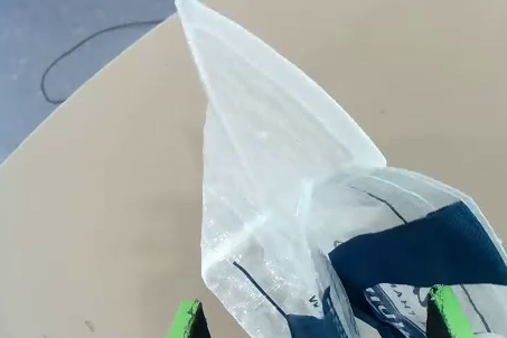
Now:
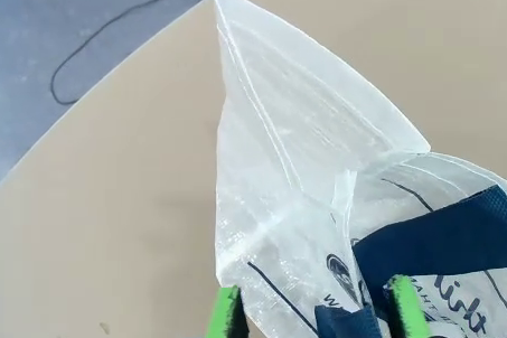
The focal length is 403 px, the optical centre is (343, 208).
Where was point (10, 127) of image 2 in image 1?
[1, 125]
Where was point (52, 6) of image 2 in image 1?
[45, 5]
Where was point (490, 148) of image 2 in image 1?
[477, 152]
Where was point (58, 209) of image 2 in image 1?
[46, 206]
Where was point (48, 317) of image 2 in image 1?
[35, 314]
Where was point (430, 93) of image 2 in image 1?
[418, 96]
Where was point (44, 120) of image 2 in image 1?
[34, 119]
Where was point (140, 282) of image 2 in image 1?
[126, 281]
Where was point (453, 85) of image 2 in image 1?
[441, 89]
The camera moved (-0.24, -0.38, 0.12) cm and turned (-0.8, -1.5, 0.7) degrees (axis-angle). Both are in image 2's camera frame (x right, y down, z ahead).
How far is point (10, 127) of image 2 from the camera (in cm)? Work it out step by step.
Match in image 1: (1, 125)
Lens distortion: too large to triangulate
Estimated depth ≈ 112.9 cm
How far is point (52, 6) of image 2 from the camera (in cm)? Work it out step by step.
Match in image 1: (45, 5)
Lens distortion: too large to triangulate
Estimated depth ≈ 115.5 cm
